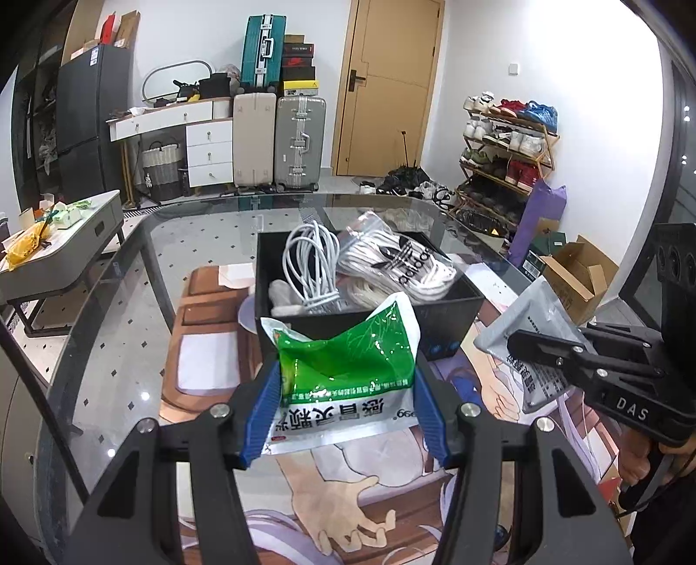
- Work out which of the black box at [453, 324] and the grey pouch at [527, 317] is closer to the camera.
- The grey pouch.
- Work out which of the point at [561, 338] and the shoe rack at [505, 144] is closer to the camera.
- The point at [561, 338].
- Work out which of the point at [403, 67] and the point at [140, 171] is closer to the camera.
- The point at [140, 171].
- Work out which of the point at [443, 229] and the point at [501, 270] is closer to the camera.
- The point at [501, 270].
